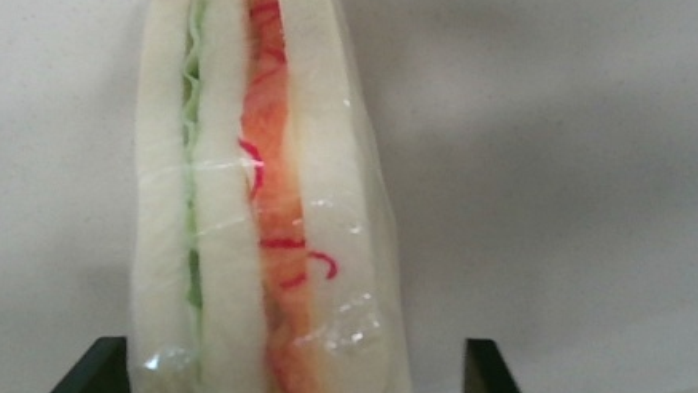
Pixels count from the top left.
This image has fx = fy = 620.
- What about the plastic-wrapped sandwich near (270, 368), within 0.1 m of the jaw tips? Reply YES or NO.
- YES
